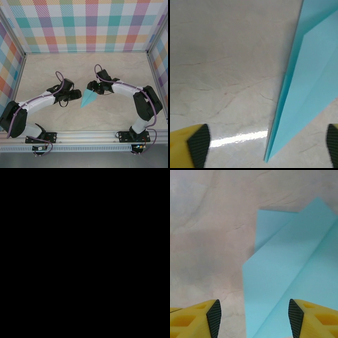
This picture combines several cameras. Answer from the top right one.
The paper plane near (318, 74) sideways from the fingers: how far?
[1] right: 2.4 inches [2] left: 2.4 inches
[1] right: 2.4 inches
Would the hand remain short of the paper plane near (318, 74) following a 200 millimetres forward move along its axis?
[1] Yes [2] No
[2] No
